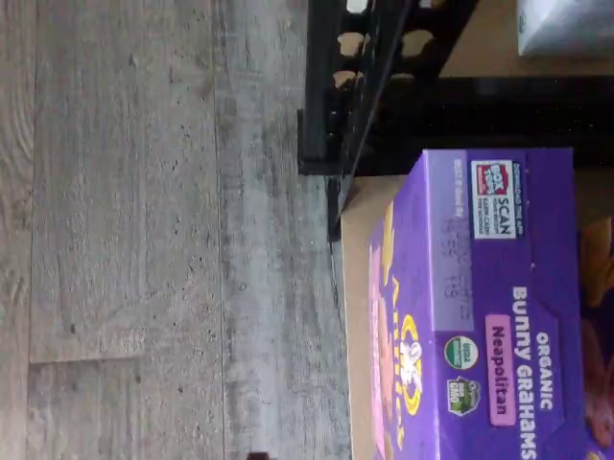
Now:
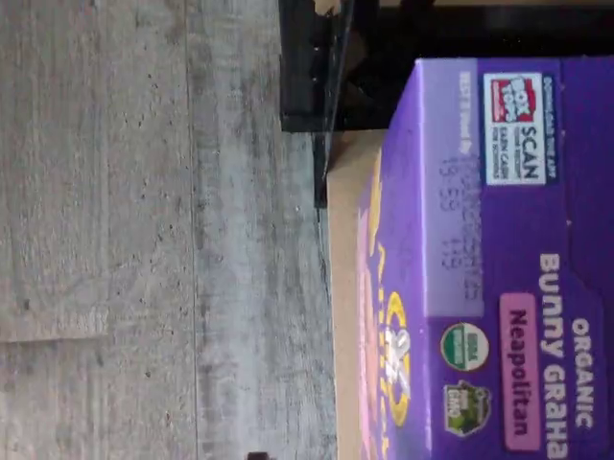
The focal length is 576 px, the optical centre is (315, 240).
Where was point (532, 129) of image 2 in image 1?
[506, 200]
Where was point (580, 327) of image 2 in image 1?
[542, 338]
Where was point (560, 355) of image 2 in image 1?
[528, 358]
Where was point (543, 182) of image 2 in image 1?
[514, 237]
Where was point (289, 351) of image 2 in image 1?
[306, 369]
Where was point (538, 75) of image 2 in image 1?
[510, 162]
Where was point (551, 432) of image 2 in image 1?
[523, 412]
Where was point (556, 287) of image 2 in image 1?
[525, 311]
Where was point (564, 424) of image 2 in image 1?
[532, 406]
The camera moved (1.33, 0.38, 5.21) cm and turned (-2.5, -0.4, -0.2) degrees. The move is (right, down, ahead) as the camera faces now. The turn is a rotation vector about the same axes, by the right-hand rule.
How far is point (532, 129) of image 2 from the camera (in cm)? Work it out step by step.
In image 1: (506, 200)
Lens distortion: small
Without the rotation = (506, 200) rotated by (2.5, 0.4, 0.2) degrees = (511, 175)
Disparity in y = 175 − 129 = 46 px
Pixels from centre = 175 − 240 = -65 px
Depth = (focal length × move down − pixels from centre × move ahead) ÷ disparity = (576 × 0.38 − (-65) × 5.21) ÷ 46 = (218.88 − (-338.65)) ÷ 46 = 557.53 ÷ 46 = 12.1 cm
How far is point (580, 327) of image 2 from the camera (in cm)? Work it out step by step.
In image 1: (542, 338)
Lens distortion: small
Without the rotation = (542, 338) rotated by (2.5, 0.4, 0.2) degrees = (545, 313)
Disparity in x = 545 − 580 = -35 px
Pixels from centre = 545 − 315 = 230 px
Depth = (focal length × move right − pixels from centre × move ahead) ÷ disparity = (576 × 1.33 − 230 × 5.21) ÷ (-35) = (766.08 − 1198.3) ÷ (-35) = -432.22 ÷ (-35) = 12.3 cm
